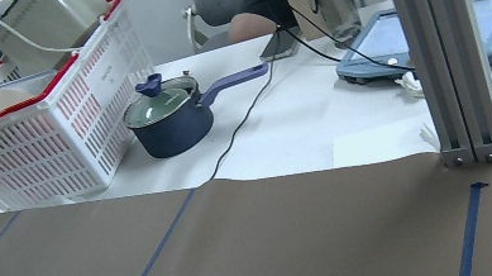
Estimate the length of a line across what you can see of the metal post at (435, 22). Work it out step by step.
Actual span: about 6.0 cm
Edges: (405, 33), (472, 10)
Span in pixels = sqrt((472 - 405)^2 + (33 - 10)^2) = 71 px
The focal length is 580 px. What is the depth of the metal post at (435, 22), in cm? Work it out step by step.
Distance = focal length * actual span / span in pixels = 580 * 6.0 / 71 = 49.0 cm
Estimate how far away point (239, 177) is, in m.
1.013
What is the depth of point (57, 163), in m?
1.150
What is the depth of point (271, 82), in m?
1.236
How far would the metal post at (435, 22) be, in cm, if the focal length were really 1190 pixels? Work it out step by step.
Distance = focal length * actual span / span in pixels = 1190 * 6.0 / 71 = 100.6 cm
